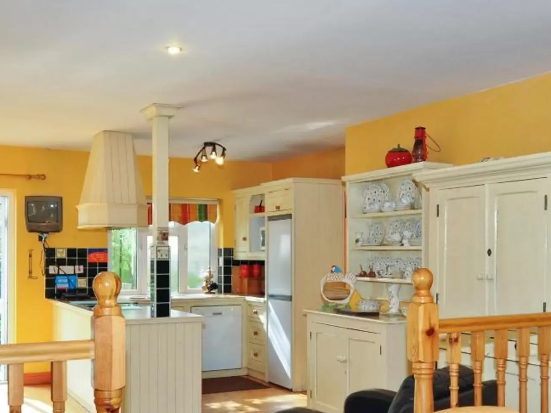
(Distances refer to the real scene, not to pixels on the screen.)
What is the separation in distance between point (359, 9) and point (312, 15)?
24cm

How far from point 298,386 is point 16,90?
3.69m

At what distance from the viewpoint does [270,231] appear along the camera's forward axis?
7.48 meters

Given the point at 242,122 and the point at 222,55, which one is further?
the point at 242,122

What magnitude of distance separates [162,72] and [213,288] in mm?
4334

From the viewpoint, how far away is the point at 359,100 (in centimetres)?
557

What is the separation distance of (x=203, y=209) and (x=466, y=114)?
4.14m

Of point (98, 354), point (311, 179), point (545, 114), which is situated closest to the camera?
point (98, 354)

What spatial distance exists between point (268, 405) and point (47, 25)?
3.81 meters

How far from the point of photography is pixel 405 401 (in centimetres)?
285

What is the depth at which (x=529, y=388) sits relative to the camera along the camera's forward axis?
400 cm

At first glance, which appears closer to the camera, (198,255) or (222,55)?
(222,55)

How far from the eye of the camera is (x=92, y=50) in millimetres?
4301

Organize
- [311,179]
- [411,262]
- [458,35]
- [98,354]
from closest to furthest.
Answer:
[98,354] < [458,35] < [411,262] < [311,179]

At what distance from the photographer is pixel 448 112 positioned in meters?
5.51

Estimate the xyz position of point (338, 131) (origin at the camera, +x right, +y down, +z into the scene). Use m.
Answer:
(0.59, -0.69, 6.86)

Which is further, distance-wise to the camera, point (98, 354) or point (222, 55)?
point (222, 55)

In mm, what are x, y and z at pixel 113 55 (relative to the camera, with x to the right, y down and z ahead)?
(-920, -862, 4399)

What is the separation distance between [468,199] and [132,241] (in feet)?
16.1

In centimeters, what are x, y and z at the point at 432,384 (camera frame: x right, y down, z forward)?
(58, 65, 266)

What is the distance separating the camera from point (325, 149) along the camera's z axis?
7.91 meters

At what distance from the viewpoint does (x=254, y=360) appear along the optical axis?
7.82 meters

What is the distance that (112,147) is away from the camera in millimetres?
6908
